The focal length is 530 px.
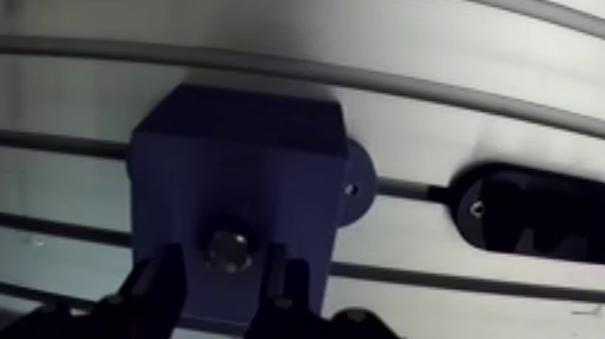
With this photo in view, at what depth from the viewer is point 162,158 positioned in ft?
0.574

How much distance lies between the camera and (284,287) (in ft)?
0.489

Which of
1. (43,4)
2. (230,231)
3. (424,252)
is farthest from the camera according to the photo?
(424,252)

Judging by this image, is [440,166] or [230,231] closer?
[230,231]

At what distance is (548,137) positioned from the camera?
242 mm

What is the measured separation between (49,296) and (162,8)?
18.6 cm

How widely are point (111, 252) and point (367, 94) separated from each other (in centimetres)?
15.8

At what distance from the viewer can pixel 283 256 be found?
0.163 metres

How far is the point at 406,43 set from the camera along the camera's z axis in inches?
9.01

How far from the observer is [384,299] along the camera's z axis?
28.0 cm

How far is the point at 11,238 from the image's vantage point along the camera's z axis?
27.2cm

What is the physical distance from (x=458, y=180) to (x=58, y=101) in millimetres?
201

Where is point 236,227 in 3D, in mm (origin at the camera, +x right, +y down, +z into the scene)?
(-22, 19, 177)

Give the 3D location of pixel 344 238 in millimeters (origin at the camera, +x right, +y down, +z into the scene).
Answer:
(21, 35, 267)

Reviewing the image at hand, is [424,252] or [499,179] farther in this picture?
[424,252]

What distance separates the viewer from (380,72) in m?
0.235

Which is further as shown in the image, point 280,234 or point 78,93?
point 78,93

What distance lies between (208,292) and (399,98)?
4.76 inches

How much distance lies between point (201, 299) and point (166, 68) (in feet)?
0.354

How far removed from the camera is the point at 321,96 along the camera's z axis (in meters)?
0.240

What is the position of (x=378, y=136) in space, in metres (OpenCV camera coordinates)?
(0.035, -0.016, 0.246)

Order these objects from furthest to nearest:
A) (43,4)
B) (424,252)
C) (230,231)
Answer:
(424,252)
(43,4)
(230,231)

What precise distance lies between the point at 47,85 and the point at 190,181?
0.116 meters
